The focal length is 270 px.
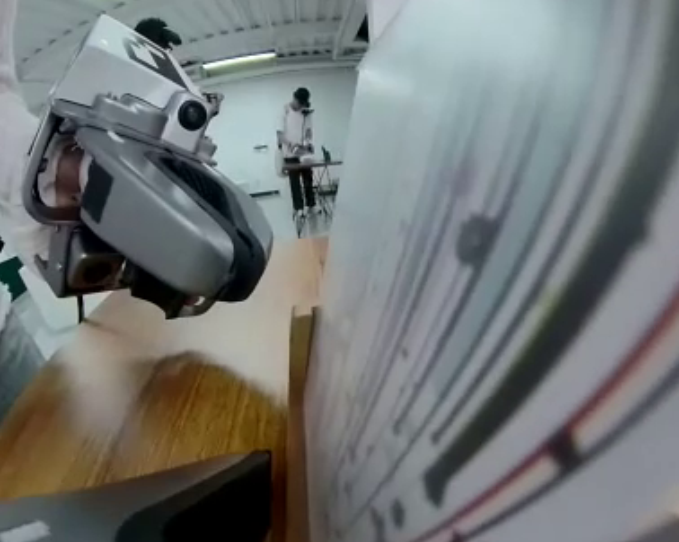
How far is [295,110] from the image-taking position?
2899 mm

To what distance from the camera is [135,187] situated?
3.31 inches

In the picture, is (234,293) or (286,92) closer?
(234,293)

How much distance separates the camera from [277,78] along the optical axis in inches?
170.60

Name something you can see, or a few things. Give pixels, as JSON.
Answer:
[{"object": "printed card", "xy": [608, 209]}]

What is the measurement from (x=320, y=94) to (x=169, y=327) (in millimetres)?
5295

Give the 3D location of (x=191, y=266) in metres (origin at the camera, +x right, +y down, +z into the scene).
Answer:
(-0.050, -0.003, 0.086)

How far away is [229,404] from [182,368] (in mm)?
56

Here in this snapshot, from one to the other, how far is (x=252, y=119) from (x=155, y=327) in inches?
206.96

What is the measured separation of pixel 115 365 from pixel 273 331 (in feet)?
0.442

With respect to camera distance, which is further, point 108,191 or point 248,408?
point 248,408

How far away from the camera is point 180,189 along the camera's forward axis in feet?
0.319

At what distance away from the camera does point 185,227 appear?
3.33 inches

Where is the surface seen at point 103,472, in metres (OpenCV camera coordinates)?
(-0.130, 0.103, 0.092)

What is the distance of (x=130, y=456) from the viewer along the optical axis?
0.340 feet

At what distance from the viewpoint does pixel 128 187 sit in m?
0.084

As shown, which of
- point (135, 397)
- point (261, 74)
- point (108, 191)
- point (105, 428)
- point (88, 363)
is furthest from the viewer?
point (261, 74)

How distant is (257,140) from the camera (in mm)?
4584
